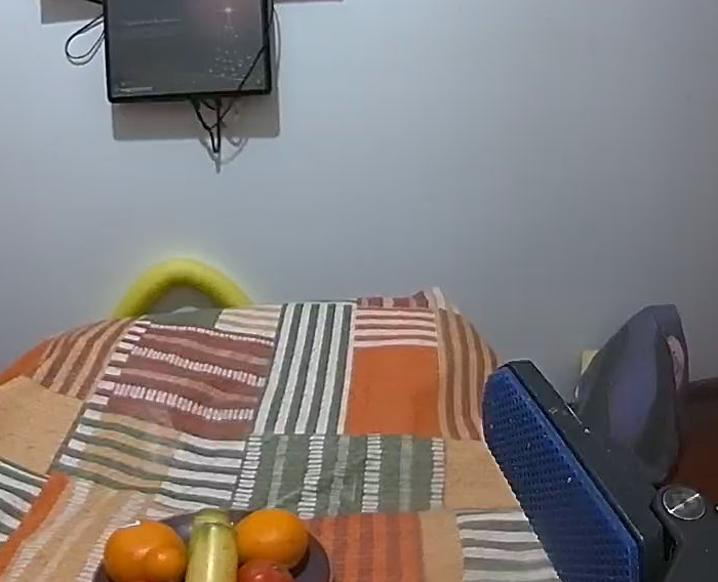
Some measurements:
Query: The surface at (356, 220) or the surface at (355, 395), which one's closer? Tell me briefly.
Result: The surface at (355, 395).
Query: The surface at (142, 531) or the surface at (469, 138), which one's closer? Tell me briefly.
Result: The surface at (142, 531).
Query: The surface at (497, 577) or the surface at (336, 159), which one's closer? Tell me briefly.
Result: The surface at (497, 577).
